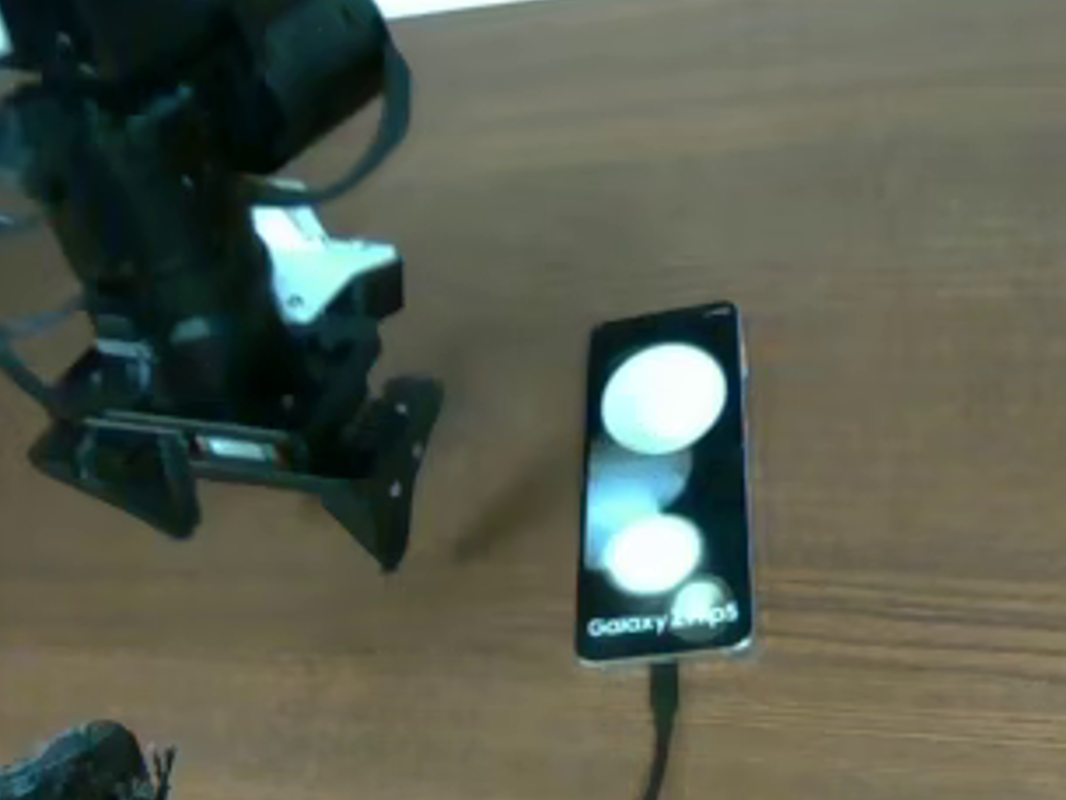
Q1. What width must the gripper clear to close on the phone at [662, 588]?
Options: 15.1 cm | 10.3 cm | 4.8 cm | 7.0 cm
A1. 7.0 cm

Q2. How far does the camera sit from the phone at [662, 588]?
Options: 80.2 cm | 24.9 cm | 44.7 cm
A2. 44.7 cm

